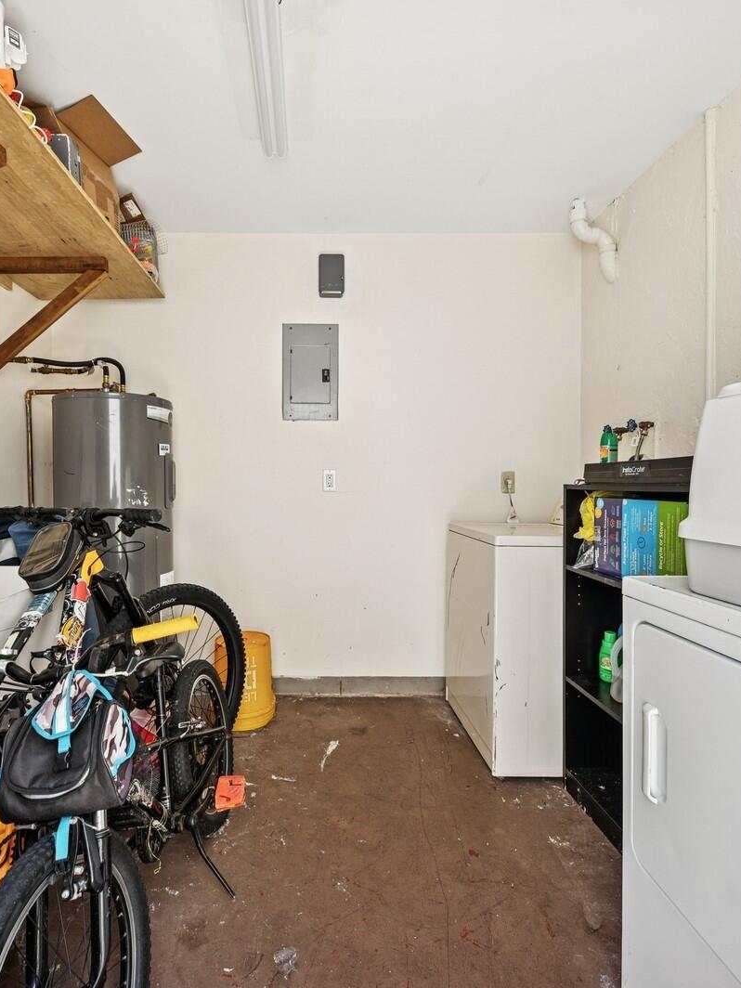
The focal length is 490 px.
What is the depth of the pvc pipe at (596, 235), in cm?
230.2
